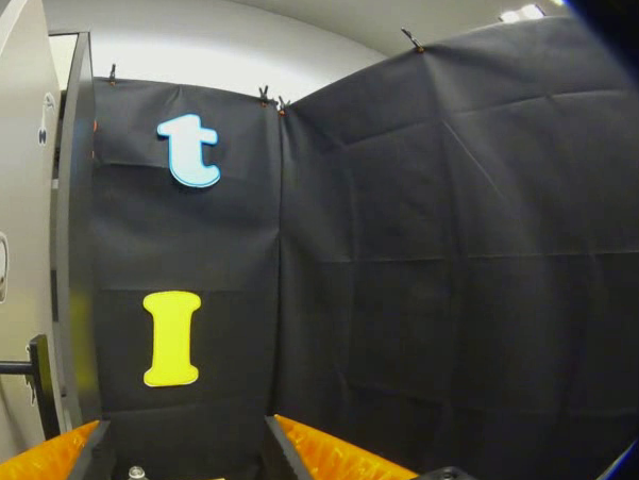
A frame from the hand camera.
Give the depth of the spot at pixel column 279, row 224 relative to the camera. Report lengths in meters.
Maybe 1.135 m.
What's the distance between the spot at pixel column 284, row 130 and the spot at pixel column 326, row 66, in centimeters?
Straight line: 96.1 cm.
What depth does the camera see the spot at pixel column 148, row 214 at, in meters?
The depth is 0.850 m.
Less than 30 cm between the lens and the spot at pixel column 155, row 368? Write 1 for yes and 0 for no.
0
